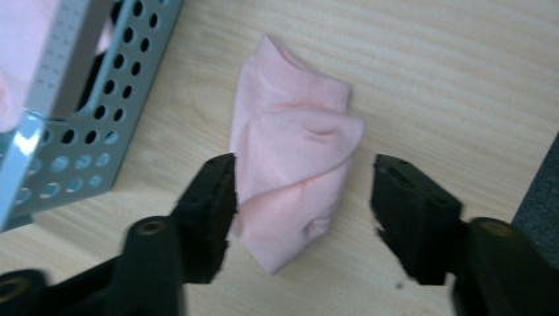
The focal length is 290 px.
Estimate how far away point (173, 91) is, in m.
0.191
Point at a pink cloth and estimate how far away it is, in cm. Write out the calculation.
Pixel: (295, 134)
Edges: (250, 250), (312, 72)
Apparent size = sqrt((312 - 250)**2 + (250 - 72)**2) = 188 px
True size ~ 11.4 cm
Depth = focal length * true size / apparent size = 290 * 11.4 / 188 = 17.6 cm
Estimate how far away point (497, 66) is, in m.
0.163
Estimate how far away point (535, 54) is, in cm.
16.0
